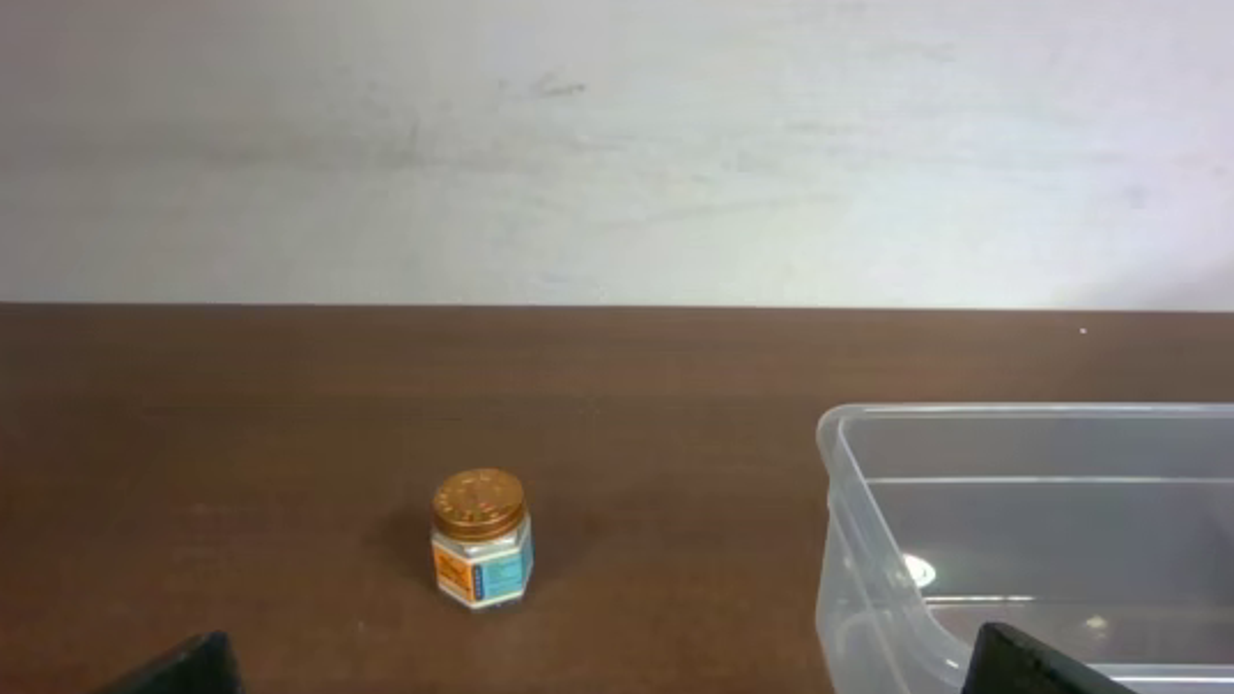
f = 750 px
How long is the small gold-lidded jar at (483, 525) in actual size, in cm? 6.1 centimeters.
